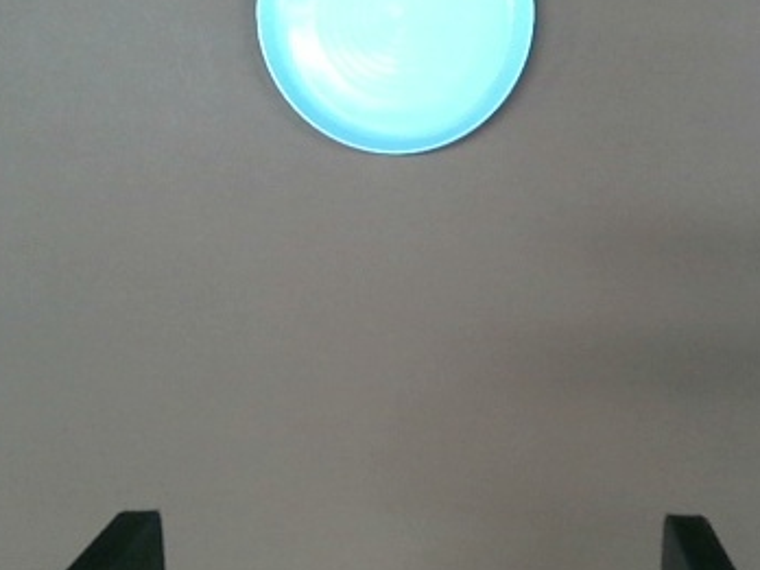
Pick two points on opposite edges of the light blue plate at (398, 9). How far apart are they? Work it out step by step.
Real size: about 18.4 cm
Edges: (258, 12), (533, 12)
Apparent size = 533 - 258 = 275 px
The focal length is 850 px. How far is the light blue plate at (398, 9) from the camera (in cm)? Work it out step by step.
Depth = focal length * real size / apparent size = 850 * 18.4 / 275 = 56.9 cm
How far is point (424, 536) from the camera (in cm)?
63.1
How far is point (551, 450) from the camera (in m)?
0.62
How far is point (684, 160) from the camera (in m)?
0.59
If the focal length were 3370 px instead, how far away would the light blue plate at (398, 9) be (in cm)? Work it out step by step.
Depth = focal length * real size / apparent size = 3370 * 18.4 / 275 = 225.5 cm
